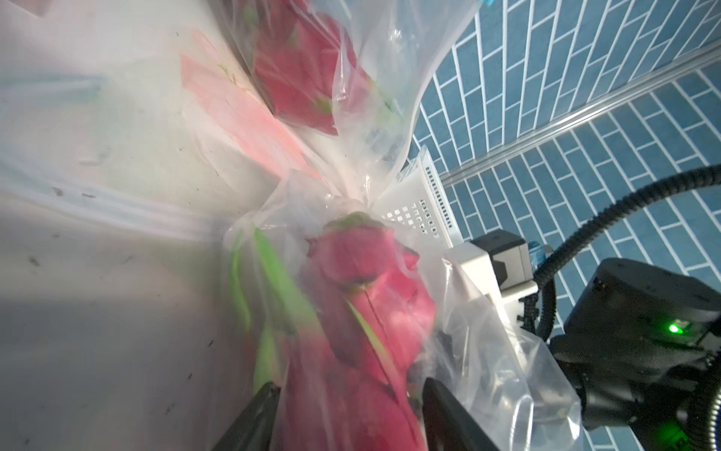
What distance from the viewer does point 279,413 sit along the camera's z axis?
90mm

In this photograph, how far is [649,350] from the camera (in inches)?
5.94

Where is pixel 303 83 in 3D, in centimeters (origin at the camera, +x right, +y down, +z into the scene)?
(-4.3, -12.9, 21.9)

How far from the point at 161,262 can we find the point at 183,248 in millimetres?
14

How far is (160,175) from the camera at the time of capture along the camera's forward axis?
142mm

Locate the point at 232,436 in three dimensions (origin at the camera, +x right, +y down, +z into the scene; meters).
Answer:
(-0.032, 0.048, 0.067)

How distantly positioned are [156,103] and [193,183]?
0.050 metres

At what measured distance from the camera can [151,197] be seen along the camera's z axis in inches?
5.28

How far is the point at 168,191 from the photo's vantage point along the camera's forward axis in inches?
5.61

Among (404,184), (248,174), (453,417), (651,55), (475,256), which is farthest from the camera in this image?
(651,55)

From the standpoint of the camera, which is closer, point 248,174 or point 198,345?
point 198,345

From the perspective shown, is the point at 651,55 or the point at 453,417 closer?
the point at 453,417

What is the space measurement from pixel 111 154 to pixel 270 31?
15.1 cm

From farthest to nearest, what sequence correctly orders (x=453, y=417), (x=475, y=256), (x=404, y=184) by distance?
(x=404, y=184) → (x=475, y=256) → (x=453, y=417)

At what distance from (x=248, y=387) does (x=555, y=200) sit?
83.1 centimetres

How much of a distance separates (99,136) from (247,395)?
0.482 feet

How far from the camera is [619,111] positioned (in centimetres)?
64.6

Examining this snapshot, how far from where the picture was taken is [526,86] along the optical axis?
558mm

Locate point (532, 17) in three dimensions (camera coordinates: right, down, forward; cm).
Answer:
(30.2, -35.1, 42.3)

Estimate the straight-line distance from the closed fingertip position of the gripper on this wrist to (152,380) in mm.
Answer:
89

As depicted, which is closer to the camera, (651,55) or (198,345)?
(198,345)

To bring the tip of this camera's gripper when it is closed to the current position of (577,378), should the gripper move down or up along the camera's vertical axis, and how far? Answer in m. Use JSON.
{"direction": "down", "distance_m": 0.042}

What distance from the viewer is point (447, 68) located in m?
0.474

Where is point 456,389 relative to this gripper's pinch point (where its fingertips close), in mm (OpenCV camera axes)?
(53, 20, 33)

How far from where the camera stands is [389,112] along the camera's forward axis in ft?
0.687

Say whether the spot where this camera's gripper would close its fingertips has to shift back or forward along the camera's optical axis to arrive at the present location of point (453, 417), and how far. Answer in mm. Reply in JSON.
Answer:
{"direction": "back", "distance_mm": 24}

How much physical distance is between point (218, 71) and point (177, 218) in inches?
5.46
